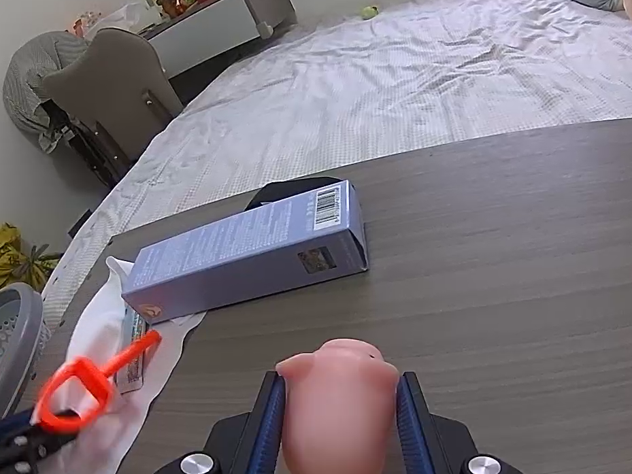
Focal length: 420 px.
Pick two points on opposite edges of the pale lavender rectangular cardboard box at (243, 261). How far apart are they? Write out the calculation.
True span ≈ 5.1 cm
Endpoints: (231, 215), (253, 298)
Apparent span = √((253 − 231)² + (298 − 215)²) = 86 px
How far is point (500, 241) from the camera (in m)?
0.200
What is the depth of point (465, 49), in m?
0.679
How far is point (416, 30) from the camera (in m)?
0.879
